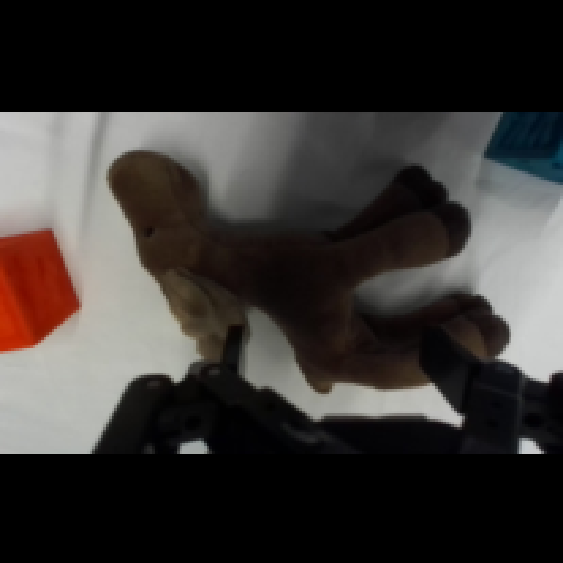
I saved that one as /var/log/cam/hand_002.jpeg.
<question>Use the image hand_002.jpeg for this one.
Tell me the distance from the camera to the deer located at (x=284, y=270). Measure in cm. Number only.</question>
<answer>17.3</answer>
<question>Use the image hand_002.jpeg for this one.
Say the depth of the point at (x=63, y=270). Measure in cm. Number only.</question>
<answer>21.7</answer>
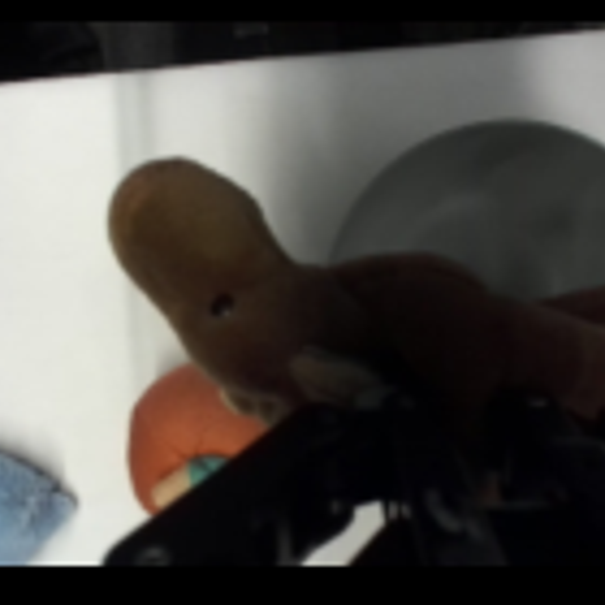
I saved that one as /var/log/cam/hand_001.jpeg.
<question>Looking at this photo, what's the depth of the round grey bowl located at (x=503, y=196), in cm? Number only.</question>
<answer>28.8</answer>
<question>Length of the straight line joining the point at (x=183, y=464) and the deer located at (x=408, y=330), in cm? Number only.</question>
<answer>17.5</answer>
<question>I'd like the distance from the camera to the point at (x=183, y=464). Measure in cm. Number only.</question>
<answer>26.7</answer>
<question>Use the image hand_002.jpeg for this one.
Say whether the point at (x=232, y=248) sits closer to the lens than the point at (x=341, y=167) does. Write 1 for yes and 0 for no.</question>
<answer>1</answer>
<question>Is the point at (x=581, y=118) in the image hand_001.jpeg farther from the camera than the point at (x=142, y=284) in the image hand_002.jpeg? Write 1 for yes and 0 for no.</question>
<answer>1</answer>
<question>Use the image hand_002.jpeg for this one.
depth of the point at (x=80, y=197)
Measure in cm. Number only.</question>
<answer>20.6</answer>
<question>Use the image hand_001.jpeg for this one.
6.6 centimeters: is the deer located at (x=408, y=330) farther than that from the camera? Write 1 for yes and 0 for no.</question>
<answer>1</answer>
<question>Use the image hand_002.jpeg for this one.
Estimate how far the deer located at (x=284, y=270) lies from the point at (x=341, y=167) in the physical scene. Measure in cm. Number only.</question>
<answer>8.3</answer>
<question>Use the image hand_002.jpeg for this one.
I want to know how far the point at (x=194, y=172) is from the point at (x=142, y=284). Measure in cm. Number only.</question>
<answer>8.4</answer>
